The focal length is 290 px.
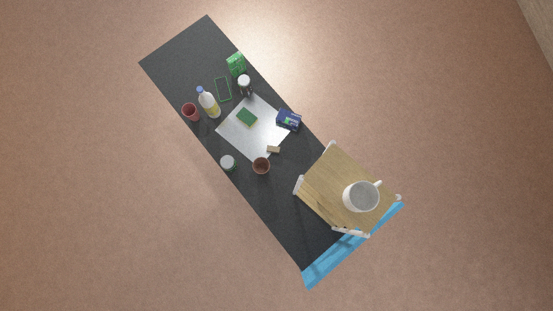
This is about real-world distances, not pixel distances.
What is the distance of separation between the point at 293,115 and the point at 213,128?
456 mm

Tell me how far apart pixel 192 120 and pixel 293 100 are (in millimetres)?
1184

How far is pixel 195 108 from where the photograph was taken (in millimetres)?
1567

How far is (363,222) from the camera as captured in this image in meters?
0.897

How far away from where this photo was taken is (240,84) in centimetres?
151.3

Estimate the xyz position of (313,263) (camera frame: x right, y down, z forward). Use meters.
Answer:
(0.182, 0.538, 1.417)

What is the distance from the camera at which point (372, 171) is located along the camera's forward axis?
2.424 m

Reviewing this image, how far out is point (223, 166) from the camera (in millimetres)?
1452

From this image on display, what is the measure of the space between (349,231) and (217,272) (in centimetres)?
154.9

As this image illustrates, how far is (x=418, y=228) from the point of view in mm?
2317

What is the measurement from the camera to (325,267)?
1.185 m

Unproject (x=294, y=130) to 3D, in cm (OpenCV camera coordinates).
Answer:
(10.2, -13.9, 159.3)

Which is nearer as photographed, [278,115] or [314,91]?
[278,115]

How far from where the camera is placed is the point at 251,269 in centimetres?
227.5

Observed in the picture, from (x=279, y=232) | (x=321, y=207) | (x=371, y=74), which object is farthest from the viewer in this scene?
(x=371, y=74)

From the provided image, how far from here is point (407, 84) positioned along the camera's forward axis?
101.82 inches

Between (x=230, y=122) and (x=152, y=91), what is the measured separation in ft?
4.576

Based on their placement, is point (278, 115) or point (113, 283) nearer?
point (278, 115)

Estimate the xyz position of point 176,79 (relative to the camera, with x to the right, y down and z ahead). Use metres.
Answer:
(-0.591, -0.445, 1.682)

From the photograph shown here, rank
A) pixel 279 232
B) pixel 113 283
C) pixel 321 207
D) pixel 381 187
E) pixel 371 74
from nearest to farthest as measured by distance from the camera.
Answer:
pixel 381 187 → pixel 321 207 → pixel 279 232 → pixel 113 283 → pixel 371 74

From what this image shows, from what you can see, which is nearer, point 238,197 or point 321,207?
point 321,207

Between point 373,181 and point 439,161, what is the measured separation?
185.0 cm

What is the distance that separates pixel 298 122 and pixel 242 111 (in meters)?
0.322
